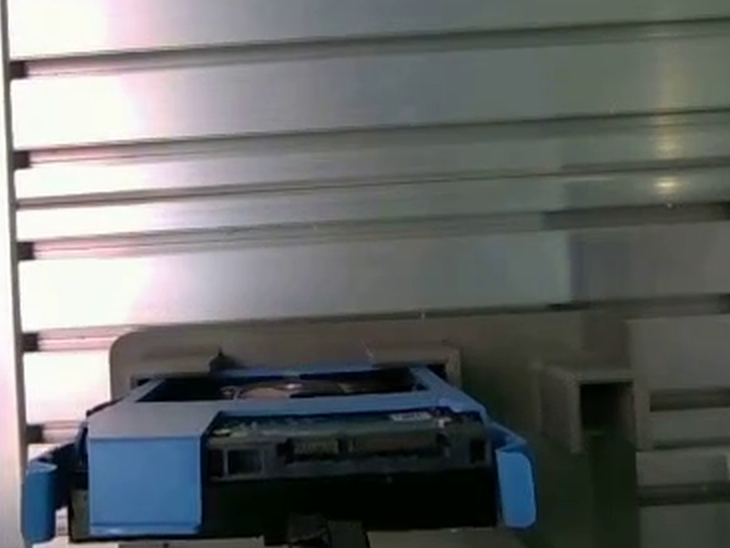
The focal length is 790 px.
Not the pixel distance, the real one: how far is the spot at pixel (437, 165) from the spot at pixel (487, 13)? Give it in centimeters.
6.9cm
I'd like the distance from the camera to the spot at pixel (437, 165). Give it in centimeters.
34.1cm
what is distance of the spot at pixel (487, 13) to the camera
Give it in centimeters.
34.2cm
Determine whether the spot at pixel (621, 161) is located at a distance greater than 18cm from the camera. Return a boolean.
true
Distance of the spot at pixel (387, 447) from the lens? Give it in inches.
7.4in
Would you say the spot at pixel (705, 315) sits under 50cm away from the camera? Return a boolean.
true
